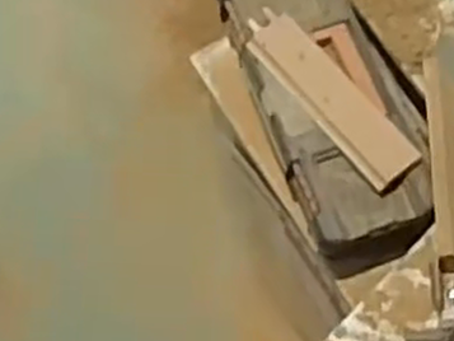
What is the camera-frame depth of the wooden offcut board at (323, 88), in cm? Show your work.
Edges: (252, 19), (398, 177)
True span parallel to the image plane ≈ 18.1 cm
Span in the image = √((398 - 252)² + (177 - 19)²) = 215 px
Focal length ≈ 960 px
Depth = focal length · true span / span in the image = 960 · 18.1 / 215 = 80.8 cm
